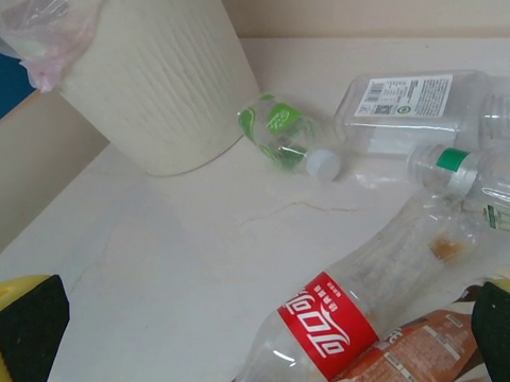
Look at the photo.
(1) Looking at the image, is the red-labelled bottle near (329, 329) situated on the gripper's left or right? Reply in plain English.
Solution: Right, that's it.
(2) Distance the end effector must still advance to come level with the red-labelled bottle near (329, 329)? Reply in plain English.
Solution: Close to 123 mm.
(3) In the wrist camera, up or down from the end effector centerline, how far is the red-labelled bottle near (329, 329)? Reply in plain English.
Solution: About 159 mm down.
